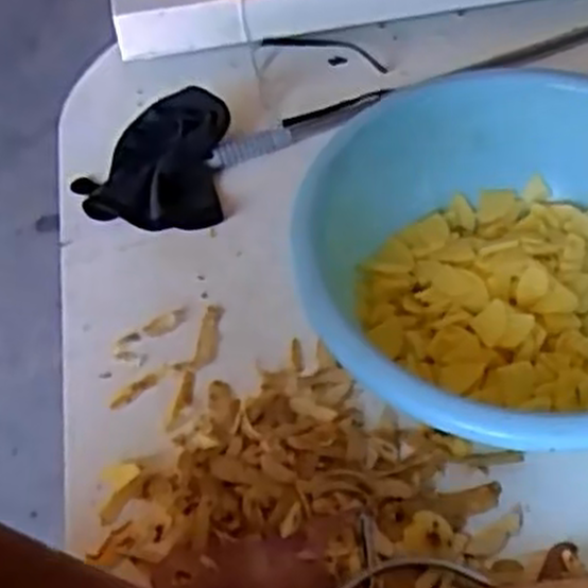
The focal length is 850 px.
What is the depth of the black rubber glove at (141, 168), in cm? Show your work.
Opposite edges: (70, 184), (215, 184)
Real span ≈ 13.3 cm
Apparent span = 215 - 70 = 145 px
Distance from the camera = focal length * real span / apparent span = 850 * 13.3 / 145 = 78.0 cm
